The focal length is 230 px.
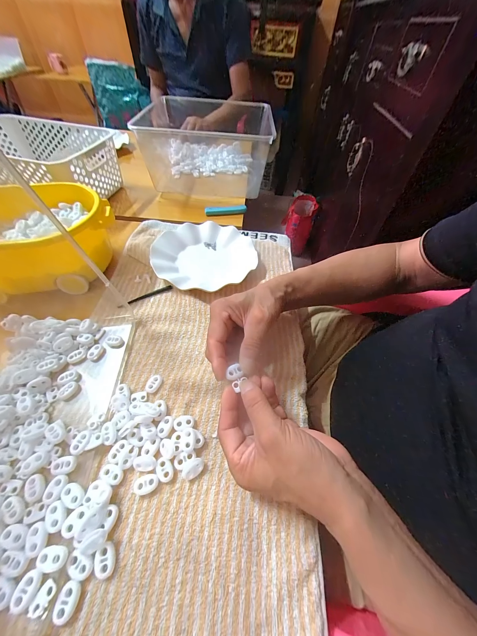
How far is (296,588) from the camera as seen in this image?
0.621ft

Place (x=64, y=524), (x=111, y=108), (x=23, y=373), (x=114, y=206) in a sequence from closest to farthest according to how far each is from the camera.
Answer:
1. (x=64, y=524)
2. (x=23, y=373)
3. (x=114, y=206)
4. (x=111, y=108)

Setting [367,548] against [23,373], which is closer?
[367,548]

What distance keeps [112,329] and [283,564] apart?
1.038ft

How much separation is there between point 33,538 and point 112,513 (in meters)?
0.060

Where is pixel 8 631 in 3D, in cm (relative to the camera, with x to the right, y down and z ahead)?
(-16.4, 22.3, 16.3)

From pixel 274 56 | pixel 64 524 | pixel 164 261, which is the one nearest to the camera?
pixel 64 524

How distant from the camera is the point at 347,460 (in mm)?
194

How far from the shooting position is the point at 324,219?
1107mm

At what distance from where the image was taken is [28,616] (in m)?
0.167

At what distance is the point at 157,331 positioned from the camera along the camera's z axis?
331 mm

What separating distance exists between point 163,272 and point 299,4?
1625mm

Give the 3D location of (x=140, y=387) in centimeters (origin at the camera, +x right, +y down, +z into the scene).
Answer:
(-12.1, 8.6, 28.3)

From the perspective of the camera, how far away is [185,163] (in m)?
0.676

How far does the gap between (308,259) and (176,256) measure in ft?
3.284

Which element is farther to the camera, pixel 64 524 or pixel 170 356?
pixel 170 356

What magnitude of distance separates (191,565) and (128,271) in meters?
0.392

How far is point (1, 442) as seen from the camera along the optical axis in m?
0.234

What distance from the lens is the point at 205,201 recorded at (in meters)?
0.578

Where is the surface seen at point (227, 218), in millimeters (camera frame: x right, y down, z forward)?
(-26, -239, 549)

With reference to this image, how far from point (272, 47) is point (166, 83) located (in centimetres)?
64.3

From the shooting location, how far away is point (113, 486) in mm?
220

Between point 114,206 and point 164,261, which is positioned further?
point 114,206
